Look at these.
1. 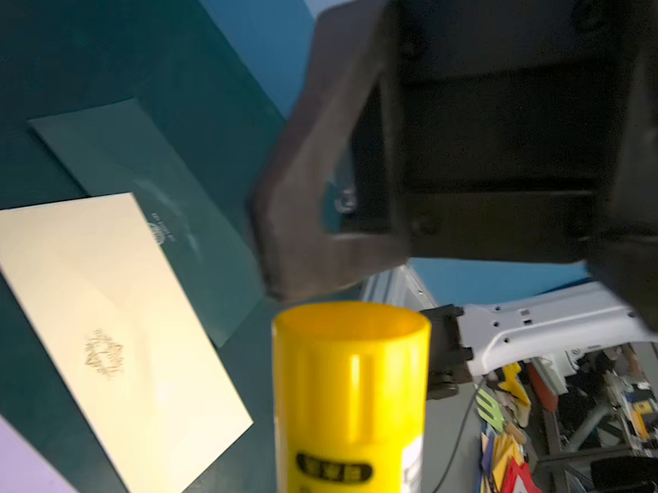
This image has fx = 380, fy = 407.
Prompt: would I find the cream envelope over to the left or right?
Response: Left

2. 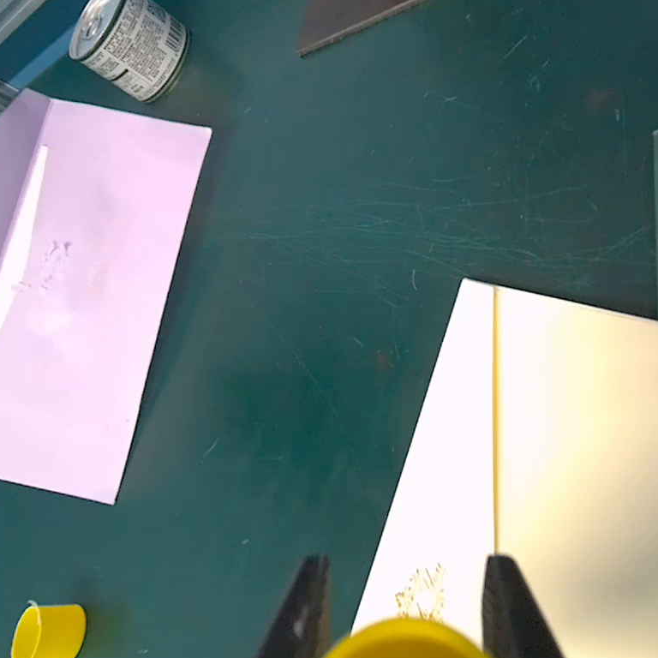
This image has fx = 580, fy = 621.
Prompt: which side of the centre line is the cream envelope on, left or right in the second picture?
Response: Right

